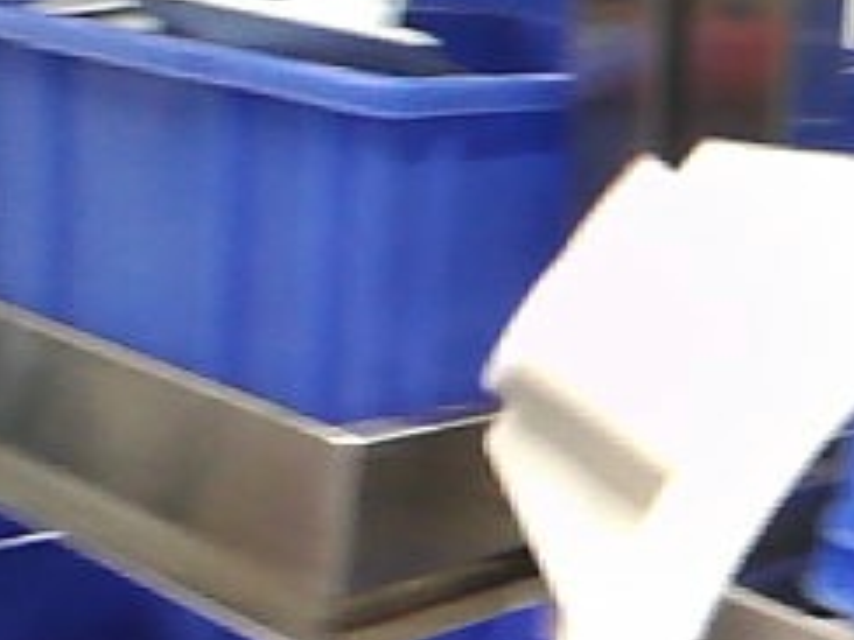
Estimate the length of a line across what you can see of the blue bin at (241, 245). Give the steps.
Physical size ≈ 14.7 cm
Edges: (237, 386), (248, 54)
Apparent size = √((248 - 237)² + (386 - 54)²) = 332 px
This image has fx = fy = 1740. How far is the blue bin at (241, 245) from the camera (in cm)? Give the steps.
Distance = focal length × physical size / apparent size = 1740 × 14.7 / 332 = 77.0 cm
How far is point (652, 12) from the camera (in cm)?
73.5
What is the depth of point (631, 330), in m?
0.115
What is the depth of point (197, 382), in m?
0.781
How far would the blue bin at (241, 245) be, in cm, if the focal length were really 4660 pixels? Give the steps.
Distance = focal length × physical size / apparent size = 4660 × 14.7 / 332 = 206.3 cm
